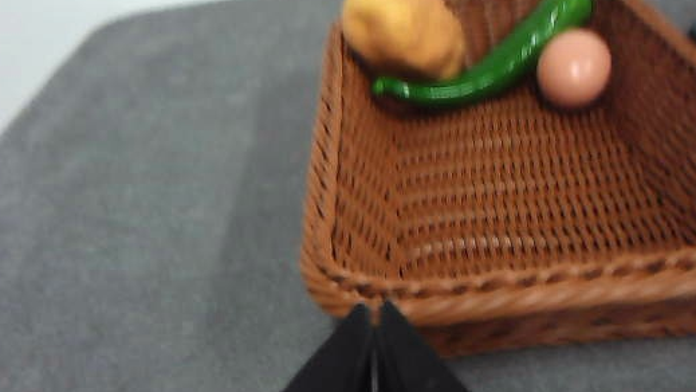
Any idea how wide the egg at (573, 67) is (cm)?

4.1

whats closer to the camera the green pepper at (499, 58) or the counter at (138, 255)

counter

